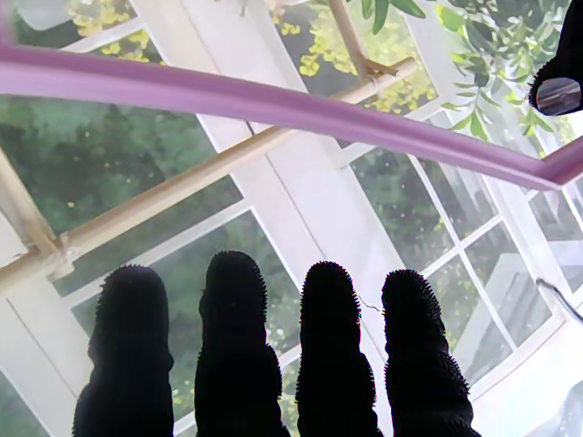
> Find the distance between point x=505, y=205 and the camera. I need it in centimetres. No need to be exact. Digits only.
63
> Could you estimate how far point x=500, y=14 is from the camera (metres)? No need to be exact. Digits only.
0.62
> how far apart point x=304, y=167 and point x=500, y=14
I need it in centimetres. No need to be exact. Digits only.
37
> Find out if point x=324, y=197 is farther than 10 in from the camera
Yes.
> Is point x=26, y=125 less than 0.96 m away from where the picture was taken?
Yes.
